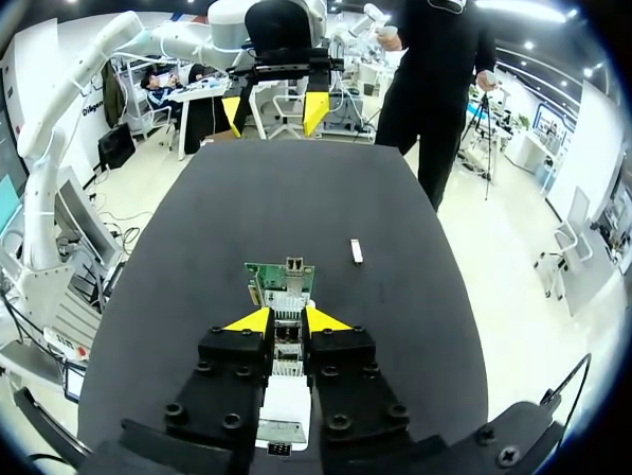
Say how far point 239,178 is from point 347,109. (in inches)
About 84.3 inches.

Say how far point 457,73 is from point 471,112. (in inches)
About 63.7 inches.

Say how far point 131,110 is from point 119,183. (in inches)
About 56.9 inches.

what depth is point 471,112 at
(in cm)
Depth: 168.0 centimetres.

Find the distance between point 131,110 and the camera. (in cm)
That's 211.0 centimetres.

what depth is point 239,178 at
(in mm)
I'd estimate 528 millimetres.

